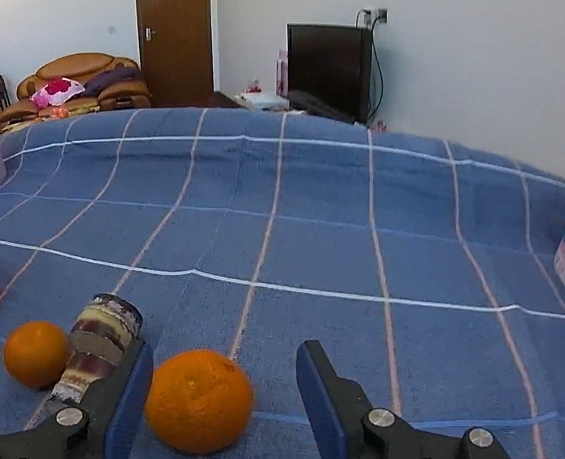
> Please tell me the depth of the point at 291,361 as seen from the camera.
7.1 inches
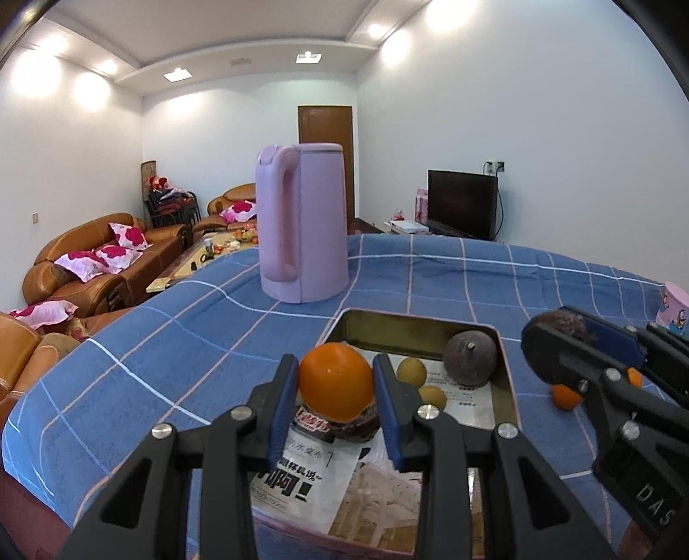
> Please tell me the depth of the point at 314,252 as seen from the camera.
13.8 inches
